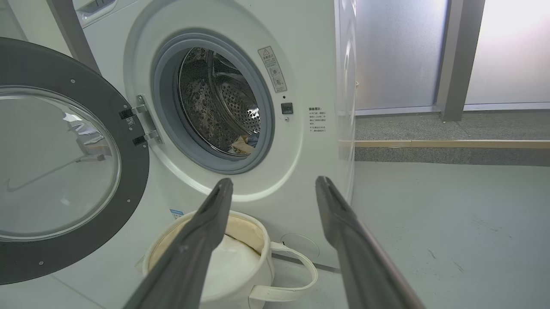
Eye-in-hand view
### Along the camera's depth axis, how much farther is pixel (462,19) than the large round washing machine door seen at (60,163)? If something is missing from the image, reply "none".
around 42.0 centimeters

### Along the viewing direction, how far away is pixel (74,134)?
around 44.0 centimeters

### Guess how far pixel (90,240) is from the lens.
around 48.5 centimeters

